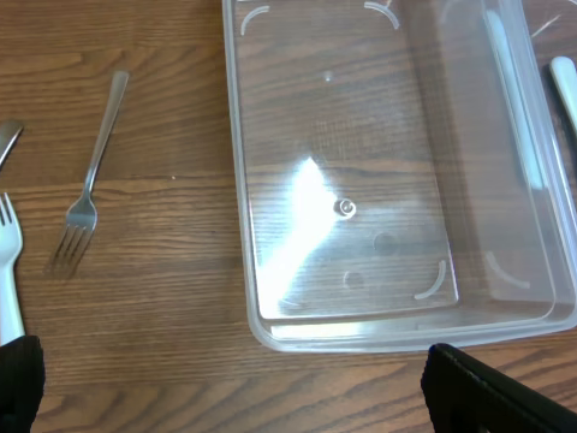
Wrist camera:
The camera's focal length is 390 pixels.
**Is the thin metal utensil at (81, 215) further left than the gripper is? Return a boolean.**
true

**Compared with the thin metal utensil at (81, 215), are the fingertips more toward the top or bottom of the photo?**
bottom

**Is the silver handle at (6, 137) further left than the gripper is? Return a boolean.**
true

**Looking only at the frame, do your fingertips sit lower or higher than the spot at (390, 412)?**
higher

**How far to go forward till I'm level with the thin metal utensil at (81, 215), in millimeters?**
207

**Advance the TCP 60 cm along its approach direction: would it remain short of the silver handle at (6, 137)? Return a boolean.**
false

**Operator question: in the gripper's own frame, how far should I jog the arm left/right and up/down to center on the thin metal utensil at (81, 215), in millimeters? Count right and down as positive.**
(-122, 63)

